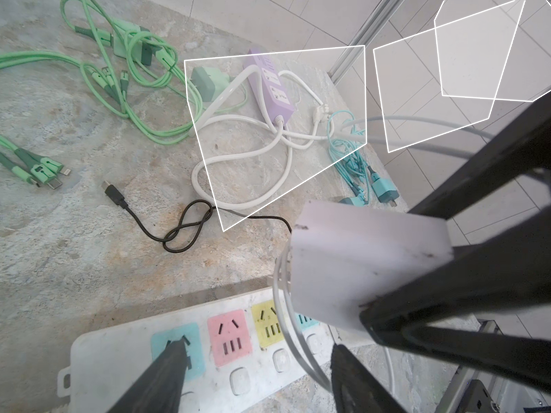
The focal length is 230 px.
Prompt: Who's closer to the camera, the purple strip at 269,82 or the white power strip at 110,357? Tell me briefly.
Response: The white power strip, by the look of it.

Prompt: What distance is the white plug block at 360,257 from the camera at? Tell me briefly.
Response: Estimated at 81 mm.

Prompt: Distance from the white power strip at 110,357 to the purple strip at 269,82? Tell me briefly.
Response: Best guess: 413 mm.

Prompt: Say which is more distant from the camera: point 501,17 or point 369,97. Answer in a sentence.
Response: I'd go with point 369,97.

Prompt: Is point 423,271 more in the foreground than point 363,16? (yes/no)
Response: Yes

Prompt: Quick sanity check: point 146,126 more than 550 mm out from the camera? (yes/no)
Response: No

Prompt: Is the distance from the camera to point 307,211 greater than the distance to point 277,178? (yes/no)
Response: No

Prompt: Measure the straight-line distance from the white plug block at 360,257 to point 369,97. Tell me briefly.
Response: Somewhere around 736 mm.

